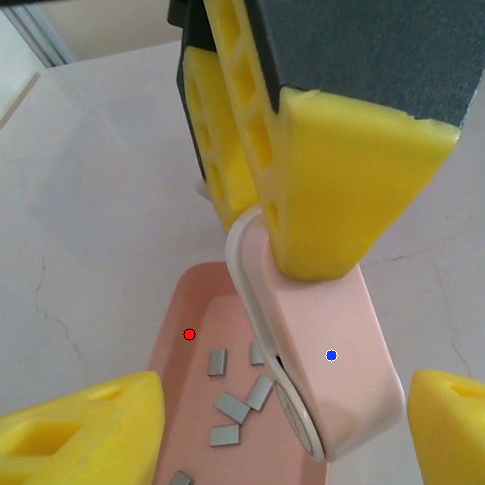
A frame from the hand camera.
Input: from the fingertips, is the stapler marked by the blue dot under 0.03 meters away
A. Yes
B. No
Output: A. Yes
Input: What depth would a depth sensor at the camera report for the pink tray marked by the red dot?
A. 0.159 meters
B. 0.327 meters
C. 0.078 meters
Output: B. 0.327 meters
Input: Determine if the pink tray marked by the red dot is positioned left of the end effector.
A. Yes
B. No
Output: A. Yes
